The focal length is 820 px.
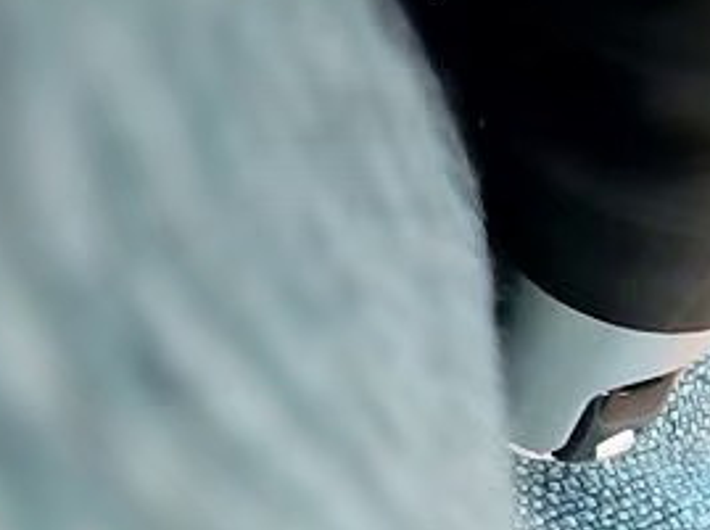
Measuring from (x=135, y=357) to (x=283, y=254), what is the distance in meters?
0.01

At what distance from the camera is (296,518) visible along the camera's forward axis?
0.05 meters

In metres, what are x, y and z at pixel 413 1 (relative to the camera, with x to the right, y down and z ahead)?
(0.005, -0.021, 0.067)

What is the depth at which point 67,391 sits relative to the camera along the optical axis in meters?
0.04

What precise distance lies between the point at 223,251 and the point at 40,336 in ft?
0.04

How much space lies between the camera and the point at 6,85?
39 millimetres

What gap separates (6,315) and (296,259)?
19 millimetres

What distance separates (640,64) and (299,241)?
0.089 feet

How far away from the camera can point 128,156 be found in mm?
44

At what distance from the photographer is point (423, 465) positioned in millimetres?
59

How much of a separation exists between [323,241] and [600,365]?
3.9cm

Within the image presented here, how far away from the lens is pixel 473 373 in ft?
0.22

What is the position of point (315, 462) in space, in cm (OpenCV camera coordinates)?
(-0.3, 1.2, 5.1)

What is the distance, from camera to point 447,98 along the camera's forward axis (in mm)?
71

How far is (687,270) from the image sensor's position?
7.2cm

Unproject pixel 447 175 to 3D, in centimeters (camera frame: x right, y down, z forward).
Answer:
(0.7, -0.7, 6.8)

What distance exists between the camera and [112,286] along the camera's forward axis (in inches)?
1.70
